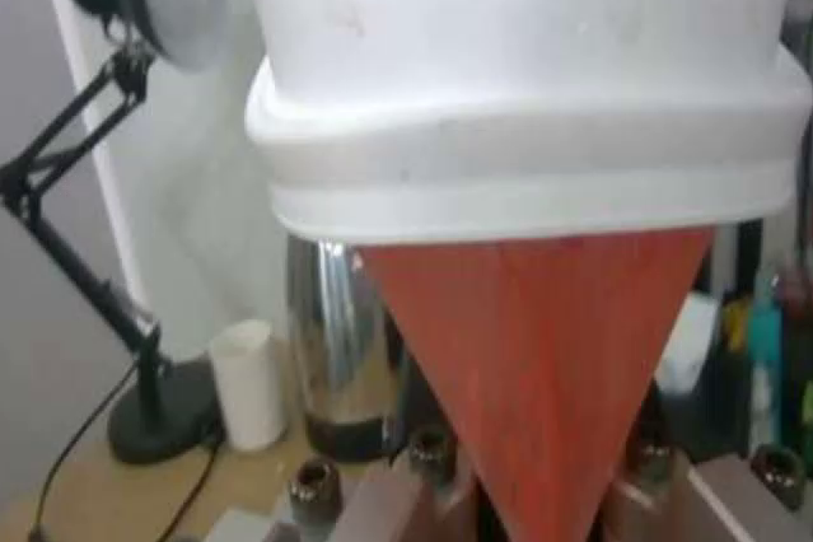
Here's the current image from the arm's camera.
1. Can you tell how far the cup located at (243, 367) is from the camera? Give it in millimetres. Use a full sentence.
The cup located at (243, 367) appears at a camera distance of 665 mm.
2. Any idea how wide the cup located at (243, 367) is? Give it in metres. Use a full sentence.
The cup located at (243, 367) is approximately 0.068 m in width.
